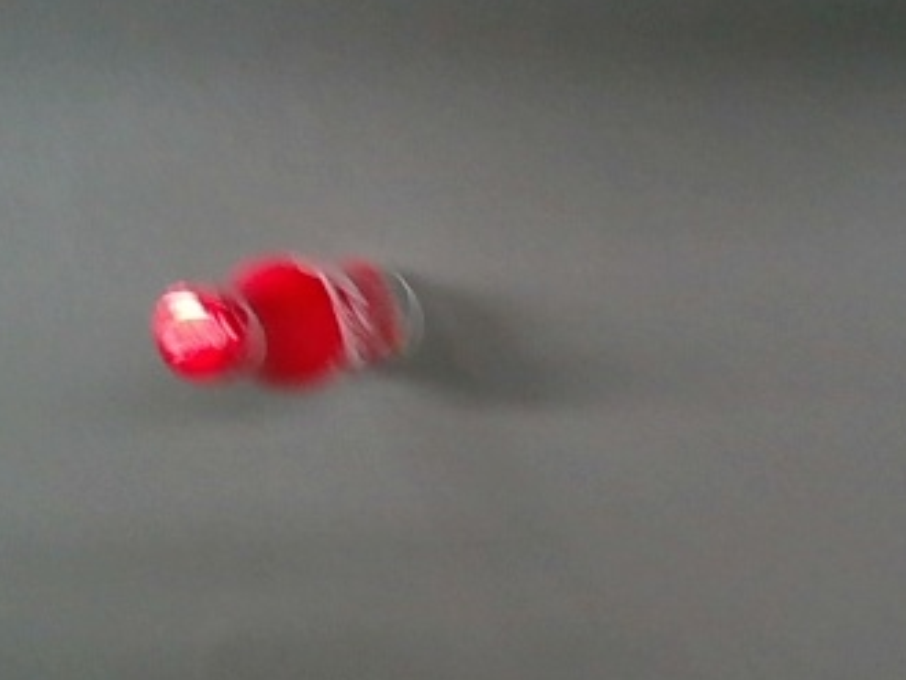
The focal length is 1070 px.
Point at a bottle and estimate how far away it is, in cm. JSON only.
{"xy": [298, 323], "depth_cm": 41.9}
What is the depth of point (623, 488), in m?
0.529
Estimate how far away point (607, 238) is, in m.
0.516
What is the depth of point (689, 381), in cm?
52.2
